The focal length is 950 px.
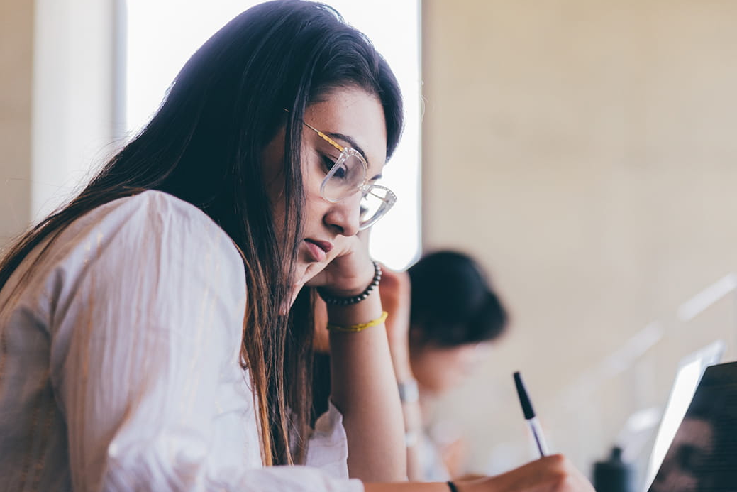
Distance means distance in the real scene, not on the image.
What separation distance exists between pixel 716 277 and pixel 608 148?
0.81 meters

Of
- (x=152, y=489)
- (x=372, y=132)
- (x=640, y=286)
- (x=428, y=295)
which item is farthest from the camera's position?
(x=640, y=286)

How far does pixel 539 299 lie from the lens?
4586 millimetres

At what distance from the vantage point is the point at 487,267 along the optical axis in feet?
14.9

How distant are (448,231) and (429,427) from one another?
126cm

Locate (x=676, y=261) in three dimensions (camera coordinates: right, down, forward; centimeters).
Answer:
(150, 8, 454)

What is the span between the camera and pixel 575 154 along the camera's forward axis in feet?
15.2

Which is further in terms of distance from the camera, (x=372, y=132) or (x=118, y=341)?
(x=372, y=132)

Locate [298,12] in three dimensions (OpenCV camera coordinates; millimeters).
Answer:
(-68, -228, 931)

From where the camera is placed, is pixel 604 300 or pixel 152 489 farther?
pixel 604 300

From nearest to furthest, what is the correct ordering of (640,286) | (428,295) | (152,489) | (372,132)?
(152,489), (372,132), (428,295), (640,286)

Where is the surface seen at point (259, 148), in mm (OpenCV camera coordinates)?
(-98, -88, 861)

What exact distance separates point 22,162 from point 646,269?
9.85ft

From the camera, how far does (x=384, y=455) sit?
1117 millimetres

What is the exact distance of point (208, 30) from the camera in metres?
4.90

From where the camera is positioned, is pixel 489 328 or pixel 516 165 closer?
pixel 489 328

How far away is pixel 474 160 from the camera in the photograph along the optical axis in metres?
4.68

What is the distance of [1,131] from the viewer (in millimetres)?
4509

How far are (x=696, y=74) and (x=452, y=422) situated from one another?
2.09 m

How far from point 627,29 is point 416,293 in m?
3.17

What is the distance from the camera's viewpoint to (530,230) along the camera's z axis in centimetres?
462

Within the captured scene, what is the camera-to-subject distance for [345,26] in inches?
38.5

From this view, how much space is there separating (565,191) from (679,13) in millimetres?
1063
